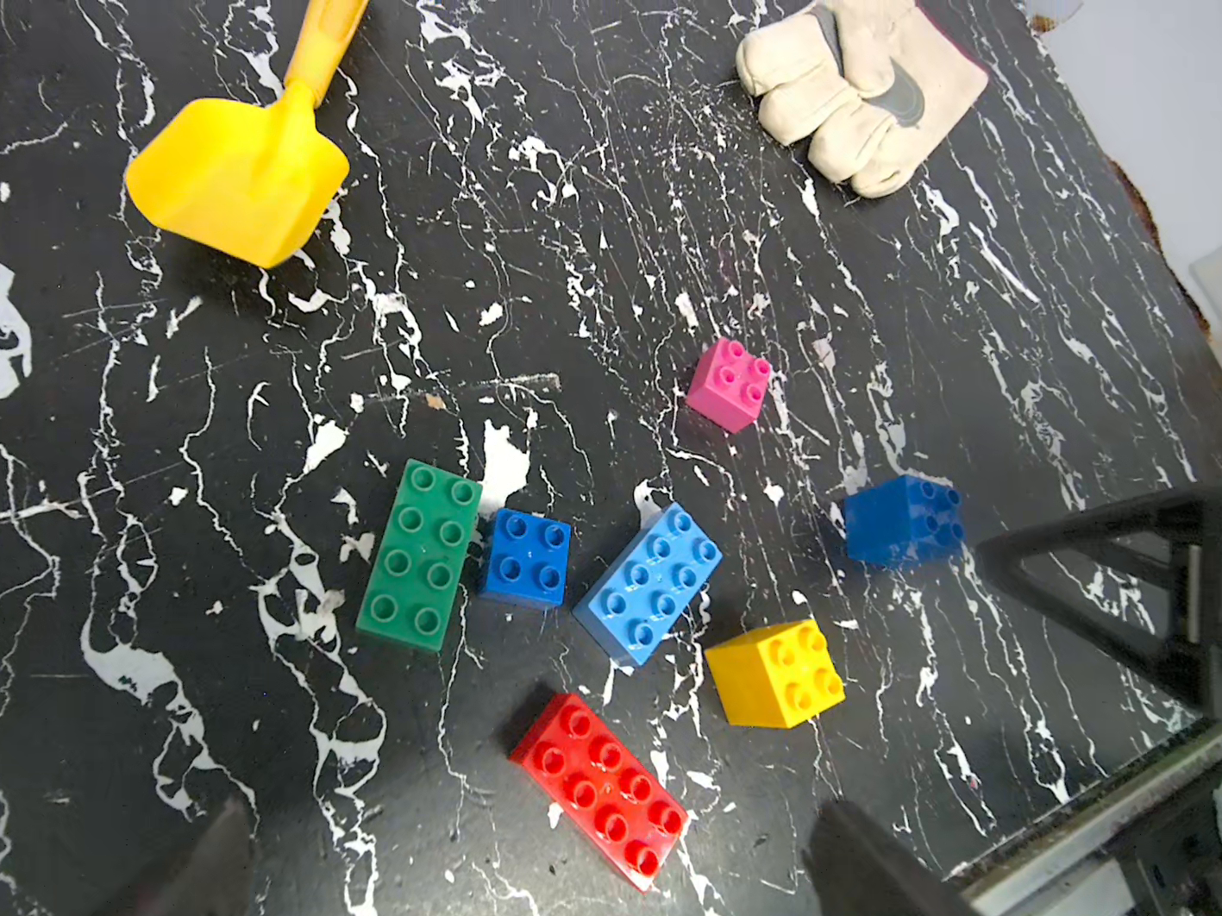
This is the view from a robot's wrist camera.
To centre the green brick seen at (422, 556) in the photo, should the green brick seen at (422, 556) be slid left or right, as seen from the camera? right
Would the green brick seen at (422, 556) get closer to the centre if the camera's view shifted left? yes
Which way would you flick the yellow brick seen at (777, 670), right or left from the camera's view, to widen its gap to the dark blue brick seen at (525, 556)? right
